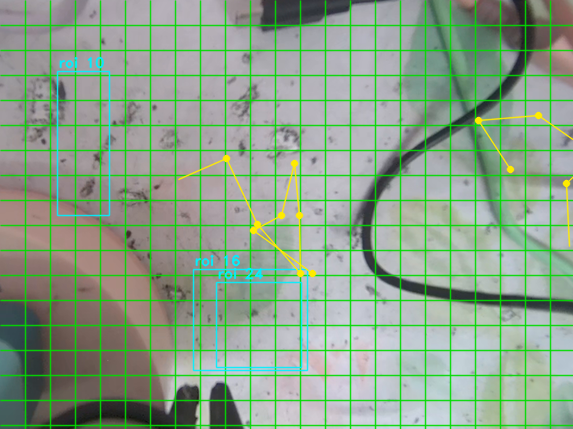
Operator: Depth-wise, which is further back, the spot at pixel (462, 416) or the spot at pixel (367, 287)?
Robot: The spot at pixel (462, 416).
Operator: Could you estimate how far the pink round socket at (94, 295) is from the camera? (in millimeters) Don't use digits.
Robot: Seventy-seven millimetres.
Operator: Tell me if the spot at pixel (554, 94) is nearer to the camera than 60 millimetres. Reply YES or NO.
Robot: NO.
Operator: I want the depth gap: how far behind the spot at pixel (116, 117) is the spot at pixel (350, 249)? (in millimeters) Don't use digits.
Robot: Thirty millimetres.
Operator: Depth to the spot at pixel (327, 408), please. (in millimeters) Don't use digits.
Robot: One hundred thirty-six millimetres.
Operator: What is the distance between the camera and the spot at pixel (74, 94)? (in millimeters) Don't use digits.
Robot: Eighty-nine millimetres.
